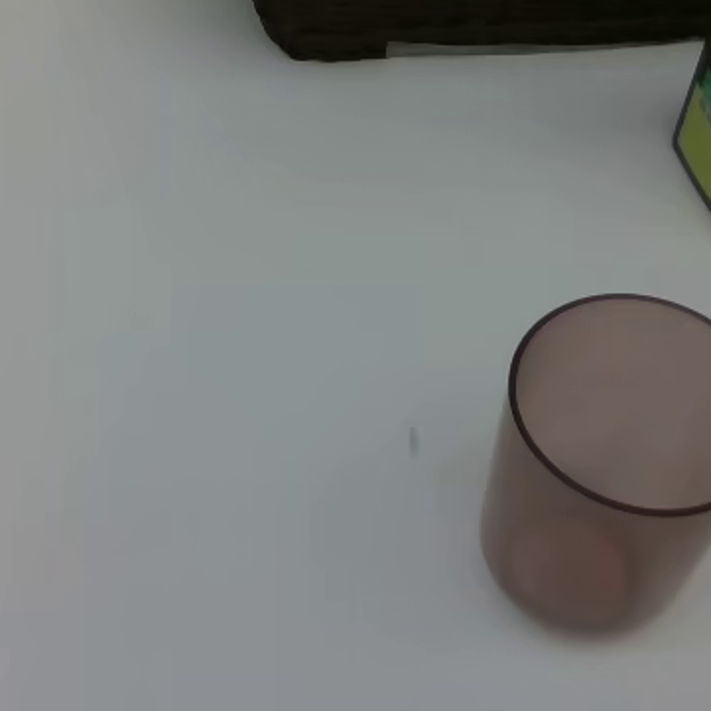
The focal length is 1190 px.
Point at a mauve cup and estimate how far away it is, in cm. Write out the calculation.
Pixel: (641, 420)
Endpoints: (598, 629), (663, 300)
Size in pixels = sqrt((663 - 598)^2 + (629 - 300)^2) = 335 px
True size: about 9.9 cm
Depth = focal length * true size / size in pixels = 1190 * 9.9 / 335 = 35.2 cm
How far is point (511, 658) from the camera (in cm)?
36.3
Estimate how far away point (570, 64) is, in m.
0.541
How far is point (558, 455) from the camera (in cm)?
37.7
